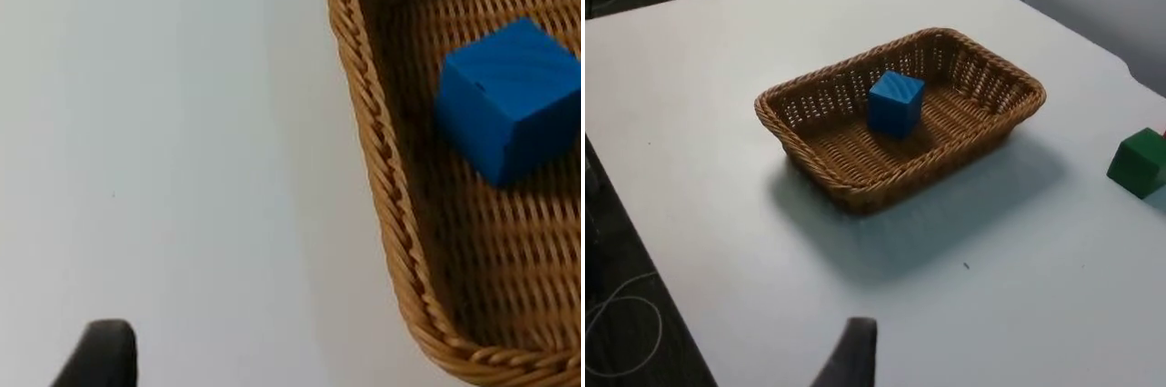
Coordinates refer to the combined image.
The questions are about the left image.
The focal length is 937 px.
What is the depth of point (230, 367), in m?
0.428
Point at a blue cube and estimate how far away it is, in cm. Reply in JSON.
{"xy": [513, 100], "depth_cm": 43.2}
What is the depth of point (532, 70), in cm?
44.3
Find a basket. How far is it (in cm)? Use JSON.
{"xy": [376, 143], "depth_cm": 42.4}
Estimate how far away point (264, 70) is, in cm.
55.0
